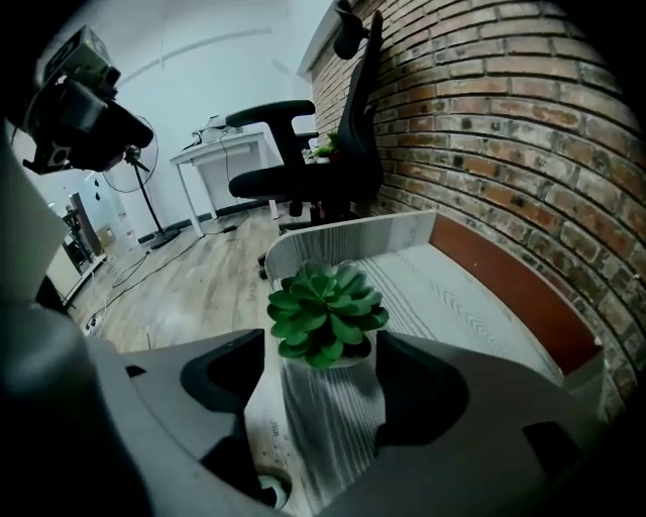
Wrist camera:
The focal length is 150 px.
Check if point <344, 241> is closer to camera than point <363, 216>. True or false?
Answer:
true
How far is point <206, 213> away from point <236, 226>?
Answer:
roughly 28.6 in
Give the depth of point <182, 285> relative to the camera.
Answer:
roughly 29.2 in
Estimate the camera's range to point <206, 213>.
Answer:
roughly 64.7 in
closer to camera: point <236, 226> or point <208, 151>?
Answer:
point <208, 151>
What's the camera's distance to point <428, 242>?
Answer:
roughly 10.1 in
